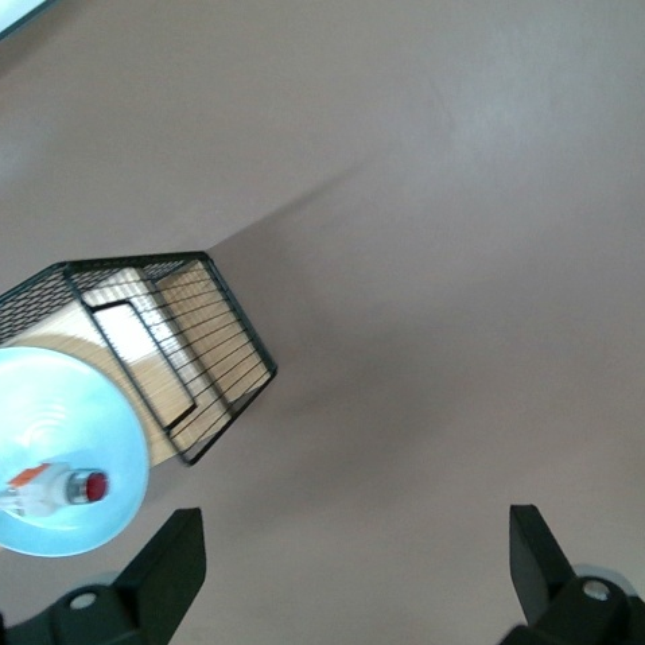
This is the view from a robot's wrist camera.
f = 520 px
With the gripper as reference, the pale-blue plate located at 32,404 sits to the left.
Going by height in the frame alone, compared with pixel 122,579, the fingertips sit higher.
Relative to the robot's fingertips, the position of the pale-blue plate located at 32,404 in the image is higher.
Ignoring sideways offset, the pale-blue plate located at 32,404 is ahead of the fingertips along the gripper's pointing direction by 27.1 cm.
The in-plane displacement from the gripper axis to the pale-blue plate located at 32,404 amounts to 28.8 cm left and 3.8 cm down.
